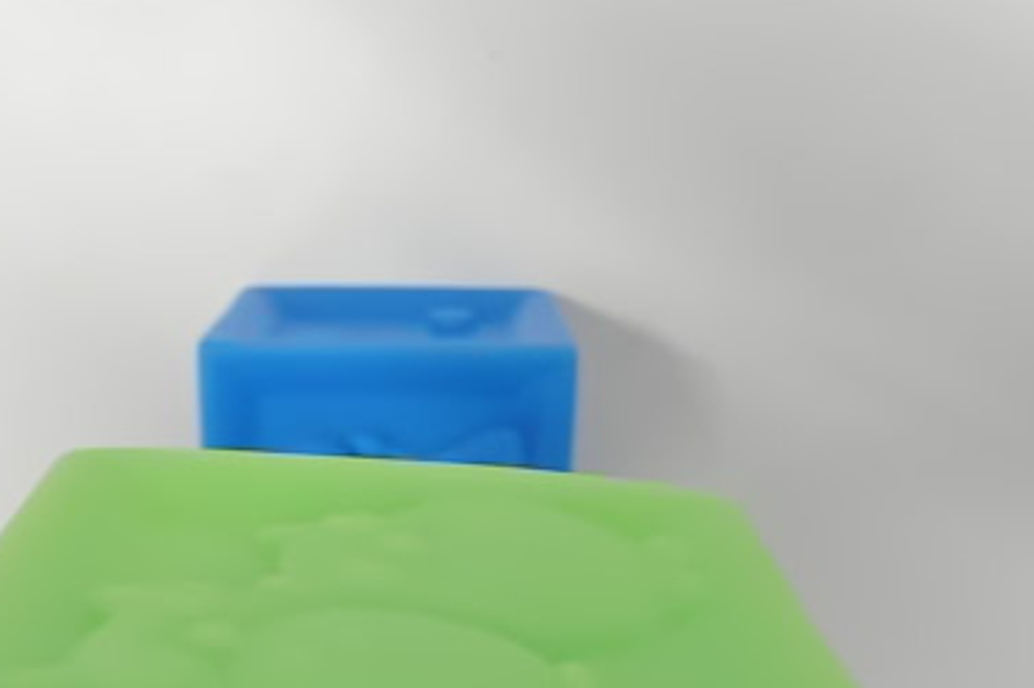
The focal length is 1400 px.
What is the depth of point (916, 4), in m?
0.230
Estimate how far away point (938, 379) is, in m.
0.246
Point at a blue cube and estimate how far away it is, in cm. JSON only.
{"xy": [313, 368], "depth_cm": 19.7}
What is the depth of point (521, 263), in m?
0.242
